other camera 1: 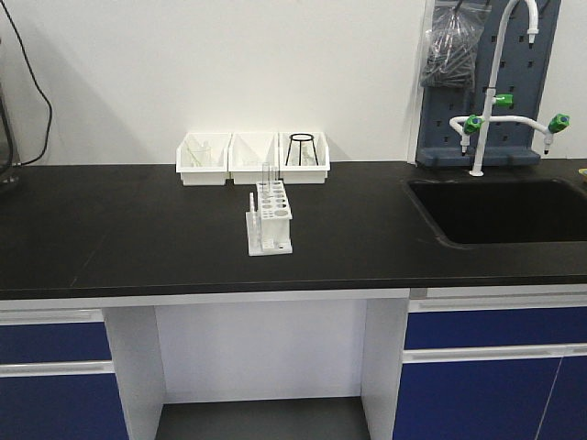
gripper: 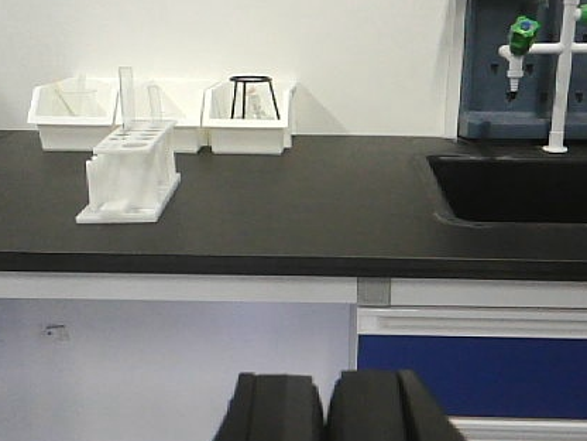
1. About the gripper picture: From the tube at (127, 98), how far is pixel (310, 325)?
0.49 m
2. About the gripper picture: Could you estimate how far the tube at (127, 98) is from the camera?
1.07 m
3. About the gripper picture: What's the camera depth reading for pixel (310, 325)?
1.22 m
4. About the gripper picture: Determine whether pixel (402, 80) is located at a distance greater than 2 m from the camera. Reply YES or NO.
NO
